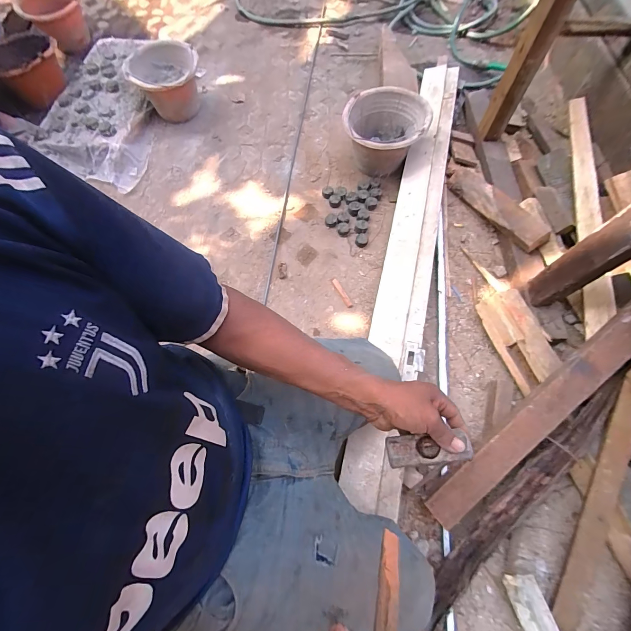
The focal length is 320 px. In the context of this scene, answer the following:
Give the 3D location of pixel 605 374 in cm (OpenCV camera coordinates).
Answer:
(51.9, 10.5, 59.9)

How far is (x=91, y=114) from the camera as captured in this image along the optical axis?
1003 millimetres

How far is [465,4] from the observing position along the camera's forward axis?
4.333 ft

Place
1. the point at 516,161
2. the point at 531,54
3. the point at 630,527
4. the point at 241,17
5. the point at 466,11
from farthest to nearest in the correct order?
the point at 241,17 > the point at 466,11 > the point at 516,161 > the point at 531,54 > the point at 630,527

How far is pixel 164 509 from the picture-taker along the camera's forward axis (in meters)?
0.260

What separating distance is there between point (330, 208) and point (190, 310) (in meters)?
0.747

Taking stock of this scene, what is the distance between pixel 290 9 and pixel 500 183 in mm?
1353

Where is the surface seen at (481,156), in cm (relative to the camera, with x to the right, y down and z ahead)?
(51.1, -49.6, 99.6)

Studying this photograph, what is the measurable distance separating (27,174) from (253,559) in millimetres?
455

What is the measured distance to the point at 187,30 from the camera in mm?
1357

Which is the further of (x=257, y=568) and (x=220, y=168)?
(x=220, y=168)

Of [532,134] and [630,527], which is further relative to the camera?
[532,134]

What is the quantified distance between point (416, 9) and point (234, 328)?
1.664 m

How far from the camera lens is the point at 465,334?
0.810 metres

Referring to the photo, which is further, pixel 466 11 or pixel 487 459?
pixel 466 11

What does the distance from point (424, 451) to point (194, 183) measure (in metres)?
1.002

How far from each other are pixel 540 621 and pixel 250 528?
0.536 meters

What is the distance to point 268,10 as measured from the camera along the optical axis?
5.267 feet

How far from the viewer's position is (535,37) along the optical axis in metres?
0.723

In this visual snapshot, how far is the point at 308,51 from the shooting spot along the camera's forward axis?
4.269 feet

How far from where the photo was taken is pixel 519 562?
63.4cm

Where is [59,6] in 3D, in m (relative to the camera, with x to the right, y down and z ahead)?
(-1.050, -1.263, 1.221)

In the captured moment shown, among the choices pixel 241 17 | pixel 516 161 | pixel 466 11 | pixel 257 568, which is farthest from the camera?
pixel 241 17
